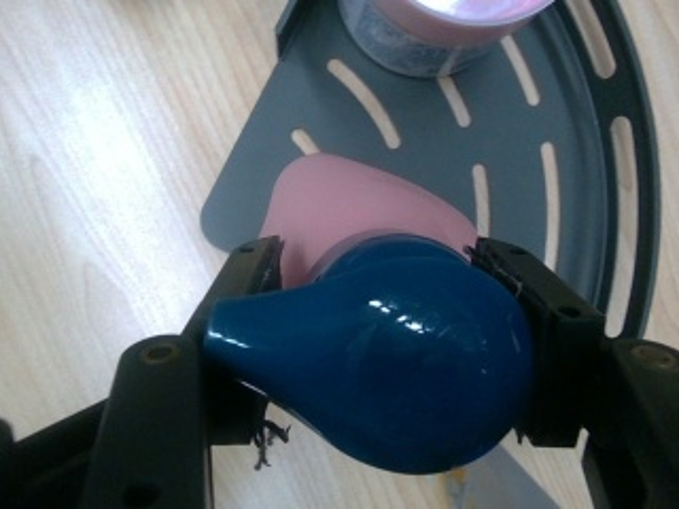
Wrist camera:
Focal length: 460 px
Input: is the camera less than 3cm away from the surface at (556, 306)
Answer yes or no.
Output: No
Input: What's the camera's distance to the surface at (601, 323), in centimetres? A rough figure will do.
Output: Approximately 8cm.
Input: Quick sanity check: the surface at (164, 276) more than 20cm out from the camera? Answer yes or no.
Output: Yes
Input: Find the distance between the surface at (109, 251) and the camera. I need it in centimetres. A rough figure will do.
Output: Maybe 23cm.
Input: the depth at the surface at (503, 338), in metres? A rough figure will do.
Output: Roughly 0.07m from the viewpoint.
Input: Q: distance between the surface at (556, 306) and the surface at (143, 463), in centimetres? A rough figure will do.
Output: It's about 7cm.
